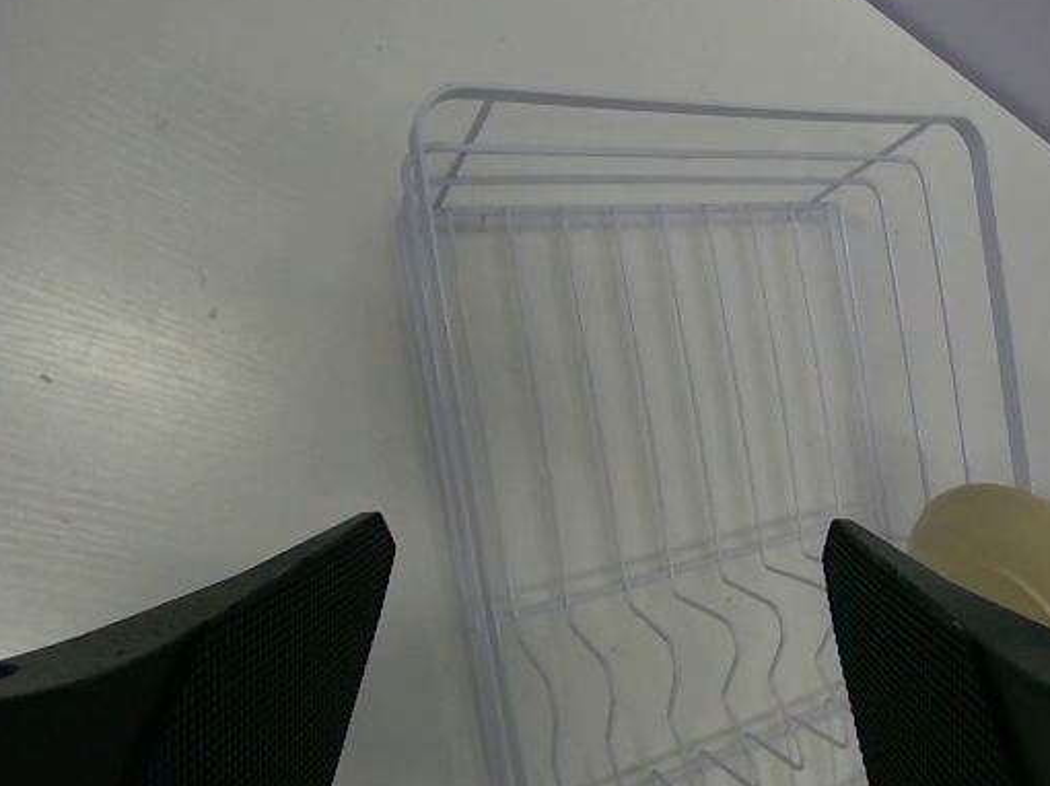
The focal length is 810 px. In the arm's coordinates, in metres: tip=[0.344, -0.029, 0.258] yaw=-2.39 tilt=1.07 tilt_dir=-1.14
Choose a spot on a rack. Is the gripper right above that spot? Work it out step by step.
Rack: at (711, 326)
Where the gripper would land: (349, 521)
Offset right in the picture ≈ 0.192 m
Offset up in the picture ≈ 0.112 m
Picture right, in the arm's axes = (cos(yaw), sin(yaw)) = (cos(-2.39), sin(-2.39)) = (-0.731, -0.683)
Picture up, in the arm's axes = (-sin(yaw), cos(yaw)) = (0.683, -0.731)
Move = offset right · picture right + offset up · picture up = 0.192 · (-0.731, -0.683) + 0.112 · (0.683, -0.731) = (-0.064, -0.213) m
Target = tip + move = (0.344, -0.029) + (-0.064, -0.213) = (0.280, -0.242) m
Length of the move = √((-0.064)² + (-0.213)²) = 0.222 m
Lined up (within 0.02 m)? 0.222 ≥ 0.02, so no
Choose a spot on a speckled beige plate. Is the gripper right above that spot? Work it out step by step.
Speckled beige plate: at (1013, 548)
Where the gripper would land: (349, 521)
Offset right in the picture ≈ 0.277 m
Offset up in the picture ≈ -0.010 m
Picture right, in the arm's axes = (cos(yaw), sin(yaw)) = (cos(-2.39), sin(-2.39)) = (-0.731, -0.683)
Picture up, in the arm's axes = (-sin(yaw), cos(yaw)) = (0.683, -0.731)
Move = offset right · picture right + offset up · picture up = 0.277 · (-0.731, -0.683) + (-0.010) · (0.683, -0.731) = (-0.209, -0.182) m
Target = tip + move = (0.344, -0.029) + (-0.209, -0.182) = (0.135, -0.211) m
Length of the move = √((-0.209)² + (-0.182)²) = 0.277 m
Lined up (within 0.02 m)? 0.277 ≥ 0.02, so no
